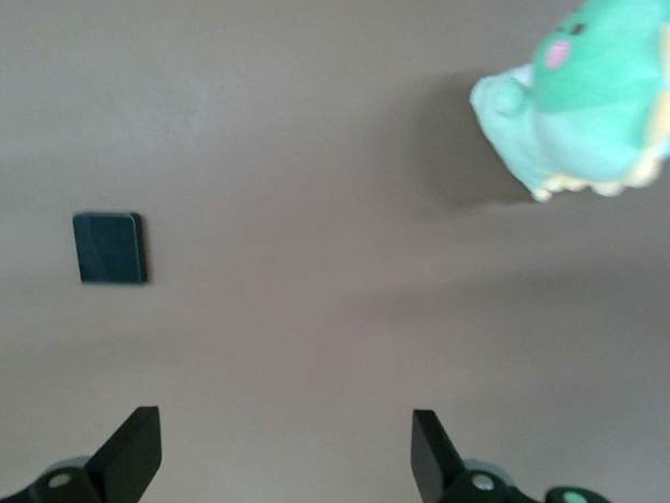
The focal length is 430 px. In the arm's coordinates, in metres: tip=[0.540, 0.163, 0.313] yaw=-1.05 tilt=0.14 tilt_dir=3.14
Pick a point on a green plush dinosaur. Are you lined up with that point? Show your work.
Green plush dinosaur: pixel (577, 119)
Going straight down, the gripper lands at: (325, 250)
Offset right in the image ≈ 0.175 m
Offset up in the image ≈ 0.123 m
Image right, in the arm's axes = (cos(yaw), sin(yaw)) = (cos(-1.05), sin(-1.05)) = (0.498, -0.867)
Image up, in the arm's axes = (-sin(yaw), cos(yaw)) = (0.867, 0.498)
Move = offset right × image right + offset up × image up = 0.175 × (0.498, -0.867) + 0.123 × (0.867, 0.498) = (0.194, -0.090) m
Goal = tip + move = (0.540, 0.163) + (0.194, -0.090) = (0.734, 0.073) m
Distance to move = √(0.194² + (-0.090)²) = 0.214 m
Lined up (within 0.02 m)? 0.214 ≥ 0.02, so no
